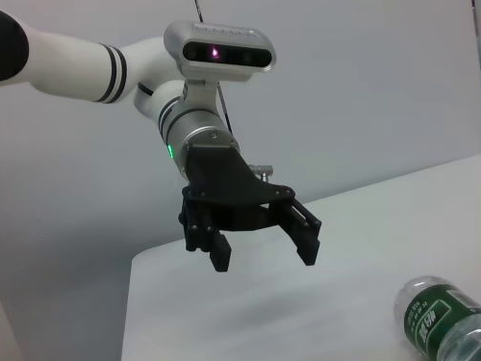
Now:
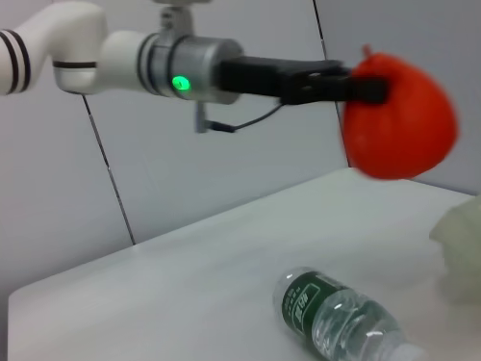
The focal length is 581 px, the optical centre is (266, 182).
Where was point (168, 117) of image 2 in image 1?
[297, 89]
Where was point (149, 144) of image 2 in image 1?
[275, 117]
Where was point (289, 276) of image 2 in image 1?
[415, 285]
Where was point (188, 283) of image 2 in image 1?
[304, 268]
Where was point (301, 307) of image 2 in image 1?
[427, 326]
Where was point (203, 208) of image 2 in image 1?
[326, 186]
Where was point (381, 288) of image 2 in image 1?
out of view
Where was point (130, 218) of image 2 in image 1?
hidden
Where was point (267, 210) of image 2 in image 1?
[395, 194]
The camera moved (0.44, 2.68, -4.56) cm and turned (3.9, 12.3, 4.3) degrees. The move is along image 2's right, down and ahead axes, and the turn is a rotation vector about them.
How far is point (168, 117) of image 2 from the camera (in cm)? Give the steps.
In image 1: (297, 89)
Lens distortion: small
Without the rotation = (297, 89) rotated by (-3.9, -12.3, -4.3) degrees = (166, 131)
Shift in y = 131 - 117 = 14 px
Pixels from centre = 131 - 182 = -51 px
Depth = (focal length * move down - pixels from centre * move ahead) / shift = (581 * 2.68 - (-51) * (-4.56)) / 14 = (1557.08 - 232.56) / 14 = 1324.52 / 14 = 94.6 cm
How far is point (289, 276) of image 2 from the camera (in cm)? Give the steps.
In image 1: (415, 285)
Lens distortion: small
Without the rotation = (415, 285) rotated by (-3.9, -12.3, -4.3) degrees = (297, 316)
Shift in y = 316 - 276 = 40 px
Pixels from centre = 316 - 182 = 134 px
Depth = (focal length * move down - pixels from centre * move ahead) / shift = (581 * 2.68 - 134 * (-4.56)) / 40 = (1557.08 - (-611.04)) / 40 = 2168.12 / 40 = 54.2 cm
